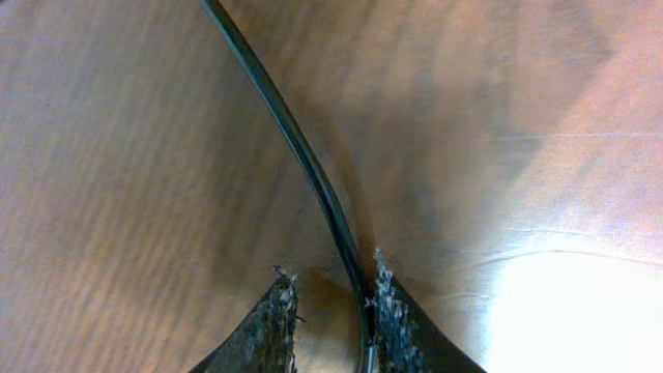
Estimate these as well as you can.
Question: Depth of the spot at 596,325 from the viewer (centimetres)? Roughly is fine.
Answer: 8 cm.

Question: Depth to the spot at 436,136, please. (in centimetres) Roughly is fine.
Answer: The depth is 9 cm.

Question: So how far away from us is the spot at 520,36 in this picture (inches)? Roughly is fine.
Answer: 3 in, roughly.

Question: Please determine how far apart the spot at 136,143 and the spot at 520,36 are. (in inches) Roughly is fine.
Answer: 5 in

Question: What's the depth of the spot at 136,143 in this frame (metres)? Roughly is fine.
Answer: 0.11 m.

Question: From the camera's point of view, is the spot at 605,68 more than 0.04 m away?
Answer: yes

